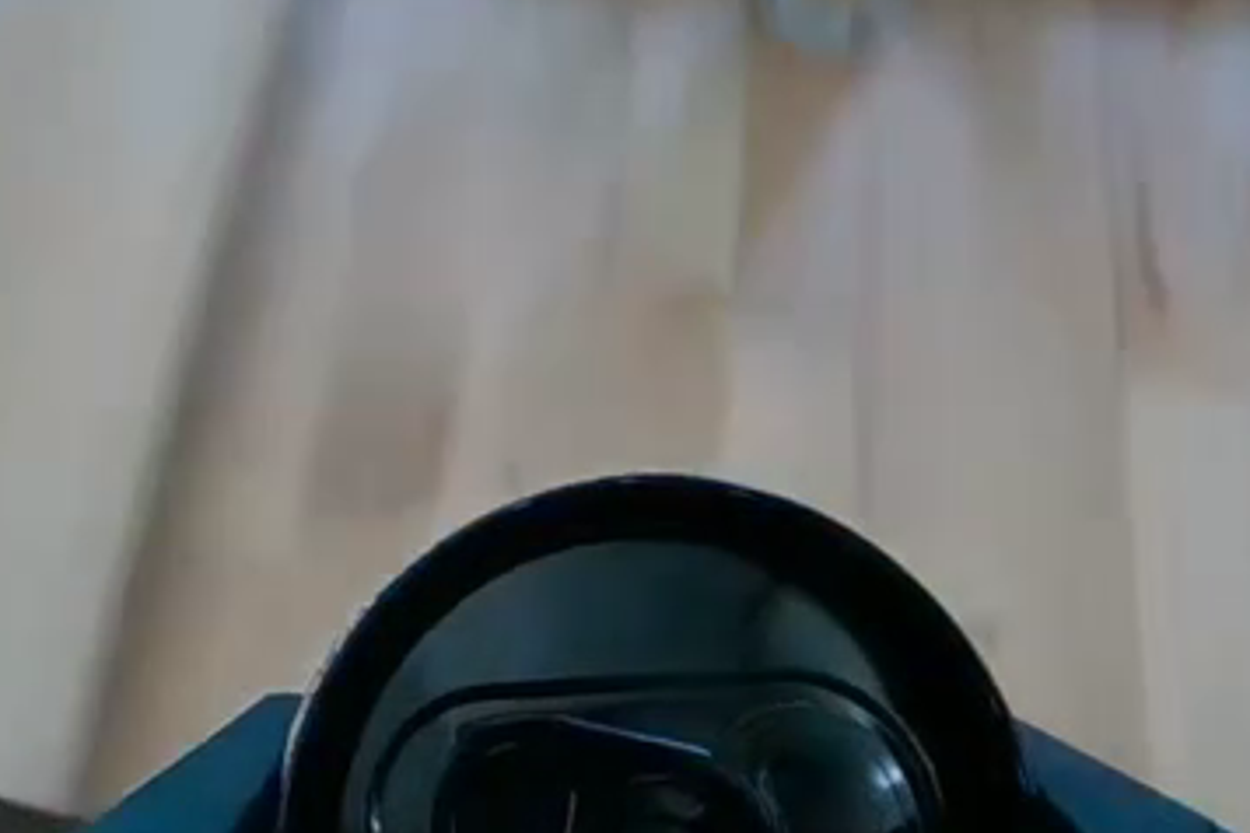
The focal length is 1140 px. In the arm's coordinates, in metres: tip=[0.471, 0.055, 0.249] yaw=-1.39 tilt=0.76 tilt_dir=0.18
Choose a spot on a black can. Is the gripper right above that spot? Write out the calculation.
Black can: at (653, 820)
Going straight down, the gripper lands at: (573, 742)
Gap right in the picture ≈ 0.003 m
Gap up in the picture ≈ -0.012 m
Picture right, in the arm's axes = (cos(yaw), sin(yaw)) = (cos(-1.39), sin(-1.39)) = (0.180, -0.984)
Picture up, in the arm's axes = (-sin(yaw), cos(yaw)) = (0.984, 0.180)
Move = gap right × picture right + gap up × picture up = 0.003 × (0.180, -0.984) + (-0.012) × (0.984, 0.180) = (-0.011, -0.005) m
New position = tip + move = (0.471, 0.055) + (-0.011, -0.005) = (0.460, 0.050) m
Distance to move = √((-0.011)² + (-0.005)²) = 0.012 m
Lined up (within 0.02 m)? 0.012 < 0.02, so yes
